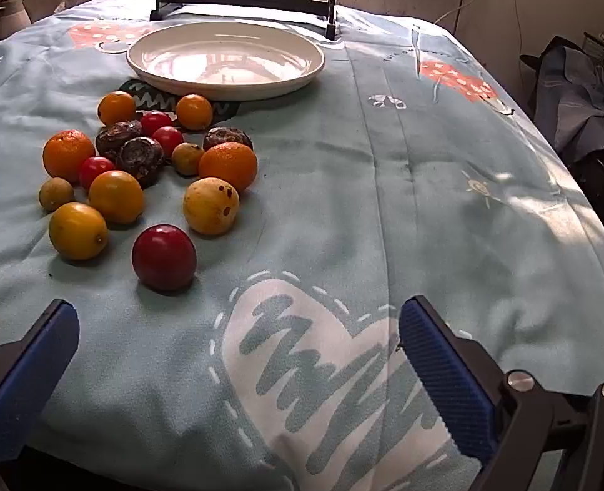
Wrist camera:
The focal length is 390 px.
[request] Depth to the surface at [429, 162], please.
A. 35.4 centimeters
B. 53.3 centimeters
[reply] A
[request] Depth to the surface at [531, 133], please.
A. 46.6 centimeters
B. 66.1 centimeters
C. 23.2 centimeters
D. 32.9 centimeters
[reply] A
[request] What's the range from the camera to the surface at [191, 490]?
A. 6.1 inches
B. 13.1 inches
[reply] A
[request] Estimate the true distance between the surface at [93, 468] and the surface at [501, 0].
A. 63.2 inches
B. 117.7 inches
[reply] A
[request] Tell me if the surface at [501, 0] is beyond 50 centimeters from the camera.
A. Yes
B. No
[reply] A
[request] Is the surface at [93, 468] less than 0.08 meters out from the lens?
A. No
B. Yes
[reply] A
